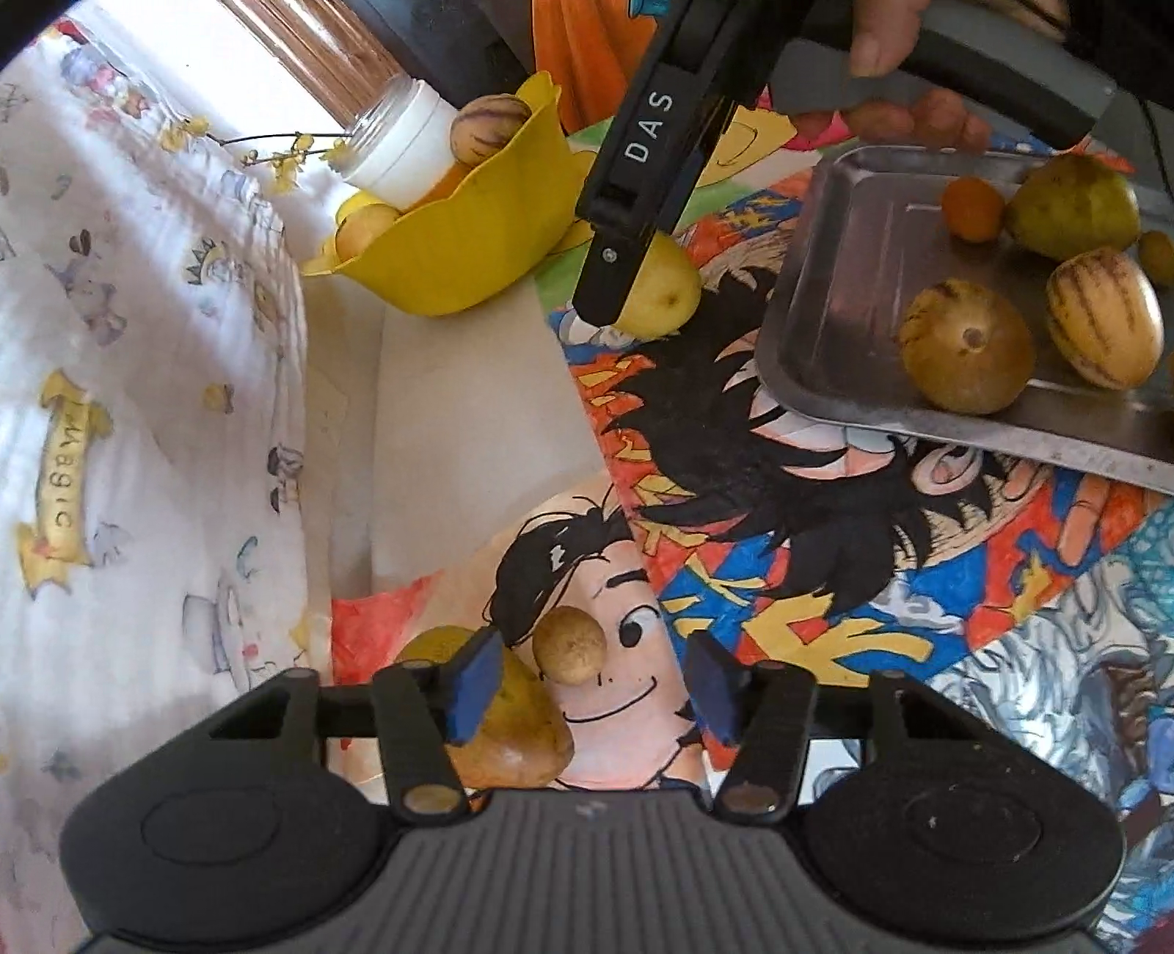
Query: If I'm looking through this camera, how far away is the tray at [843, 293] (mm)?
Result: about 214 mm
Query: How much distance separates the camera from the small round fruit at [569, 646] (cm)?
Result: about 17.9 cm
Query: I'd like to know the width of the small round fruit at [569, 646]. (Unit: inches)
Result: about 1.0 in
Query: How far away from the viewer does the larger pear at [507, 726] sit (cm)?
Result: about 15.6 cm
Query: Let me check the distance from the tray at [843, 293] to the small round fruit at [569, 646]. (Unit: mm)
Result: about 192 mm
